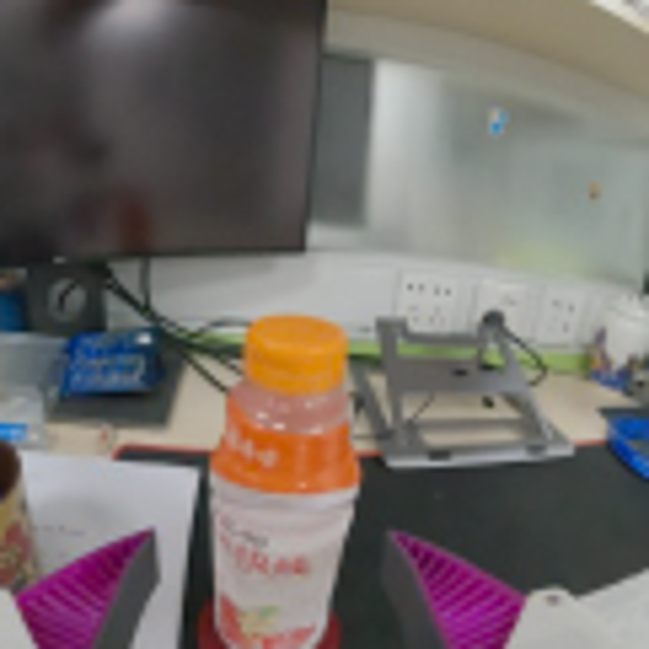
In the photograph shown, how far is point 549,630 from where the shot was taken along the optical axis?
0.248 ft

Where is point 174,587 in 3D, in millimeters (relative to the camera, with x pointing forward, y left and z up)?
(256, 93, -169)

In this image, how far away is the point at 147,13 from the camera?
37.6 centimetres

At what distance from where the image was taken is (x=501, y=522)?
35.8 centimetres

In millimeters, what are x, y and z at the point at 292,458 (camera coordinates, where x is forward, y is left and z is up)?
(157, 11, -46)

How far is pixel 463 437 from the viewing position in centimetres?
48.9

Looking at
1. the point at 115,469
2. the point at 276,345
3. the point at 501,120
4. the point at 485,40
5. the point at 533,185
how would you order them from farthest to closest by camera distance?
1. the point at 533,185
2. the point at 501,120
3. the point at 485,40
4. the point at 115,469
5. the point at 276,345

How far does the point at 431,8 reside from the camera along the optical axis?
0.451 meters

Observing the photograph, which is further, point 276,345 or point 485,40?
point 485,40

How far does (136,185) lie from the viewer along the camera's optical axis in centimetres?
44.5

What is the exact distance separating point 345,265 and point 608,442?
0.406 metres

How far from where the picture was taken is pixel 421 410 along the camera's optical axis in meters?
0.523

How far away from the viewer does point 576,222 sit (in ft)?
2.205

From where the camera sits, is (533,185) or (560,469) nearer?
(560,469)

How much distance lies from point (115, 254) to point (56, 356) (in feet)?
0.420

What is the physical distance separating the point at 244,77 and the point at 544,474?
519mm

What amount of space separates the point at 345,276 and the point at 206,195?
0.213 metres

